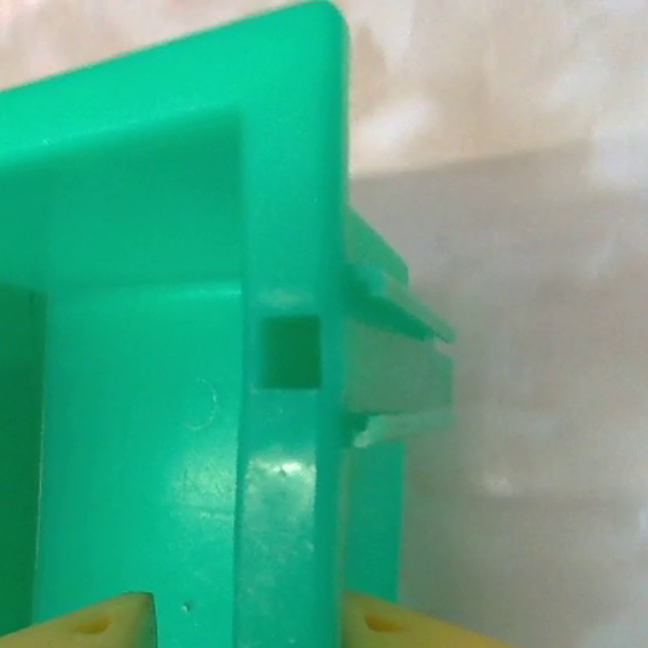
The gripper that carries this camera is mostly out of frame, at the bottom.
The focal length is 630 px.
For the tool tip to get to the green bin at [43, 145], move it 2.6 cm to the left, 6.5 cm up and 2.2 cm forward.
